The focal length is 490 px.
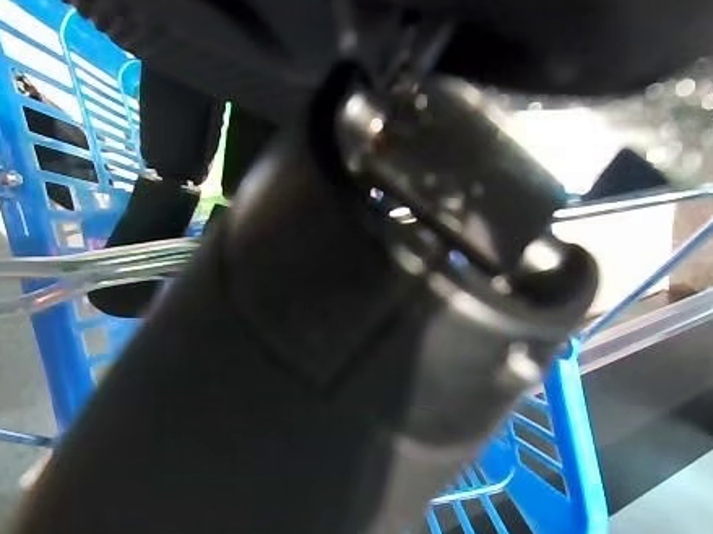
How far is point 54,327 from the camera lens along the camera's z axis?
21.5cm

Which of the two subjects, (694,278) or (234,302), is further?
(694,278)

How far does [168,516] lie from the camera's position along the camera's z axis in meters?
0.048

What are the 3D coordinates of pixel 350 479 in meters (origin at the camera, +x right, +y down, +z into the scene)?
(-0.001, 0.023, 0.051)

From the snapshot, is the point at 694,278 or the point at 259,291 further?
the point at 694,278

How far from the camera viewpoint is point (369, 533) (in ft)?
0.169

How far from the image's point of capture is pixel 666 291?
3.004ft

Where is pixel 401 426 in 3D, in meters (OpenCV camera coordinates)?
(0.005, 0.018, 0.053)

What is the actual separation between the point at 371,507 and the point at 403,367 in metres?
0.016

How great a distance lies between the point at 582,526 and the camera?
0.241 metres

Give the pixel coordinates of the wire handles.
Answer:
(702,232)

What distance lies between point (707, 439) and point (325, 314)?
3.467 feet

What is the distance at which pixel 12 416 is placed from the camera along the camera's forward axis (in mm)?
454

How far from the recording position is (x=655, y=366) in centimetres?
72.4

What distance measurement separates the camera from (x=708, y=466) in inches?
32.21

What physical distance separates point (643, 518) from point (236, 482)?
912 millimetres
